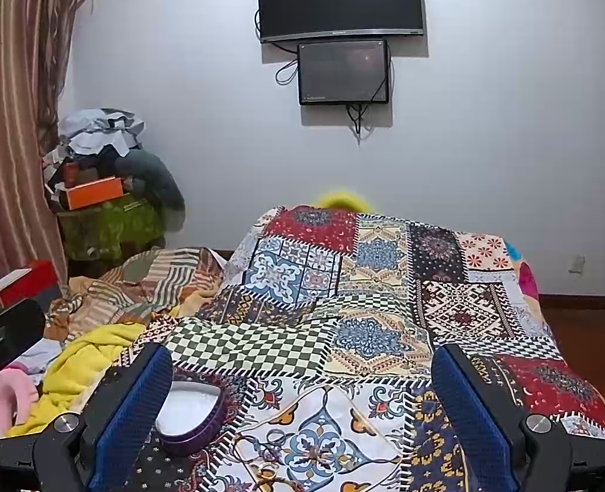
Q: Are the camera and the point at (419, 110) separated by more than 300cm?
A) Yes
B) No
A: B
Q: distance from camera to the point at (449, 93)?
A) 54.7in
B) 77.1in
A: A
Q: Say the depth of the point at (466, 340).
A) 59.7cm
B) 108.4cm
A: A
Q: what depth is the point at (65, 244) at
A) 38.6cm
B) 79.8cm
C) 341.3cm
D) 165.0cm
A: D
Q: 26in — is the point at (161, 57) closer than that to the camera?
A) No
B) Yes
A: A
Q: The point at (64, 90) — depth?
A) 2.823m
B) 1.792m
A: B
